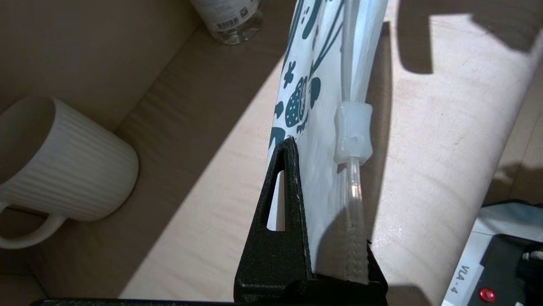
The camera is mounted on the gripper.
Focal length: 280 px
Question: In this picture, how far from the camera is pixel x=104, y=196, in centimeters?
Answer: Close to 25.5 centimeters.

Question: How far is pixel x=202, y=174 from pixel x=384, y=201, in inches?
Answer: They're about 6.4 inches apart.

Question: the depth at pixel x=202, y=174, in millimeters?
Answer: 264 millimeters, roughly.

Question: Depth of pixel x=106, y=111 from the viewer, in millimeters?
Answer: 318 millimeters or so.

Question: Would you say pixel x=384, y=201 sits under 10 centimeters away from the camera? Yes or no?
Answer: No

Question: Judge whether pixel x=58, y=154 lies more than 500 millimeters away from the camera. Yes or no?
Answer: No

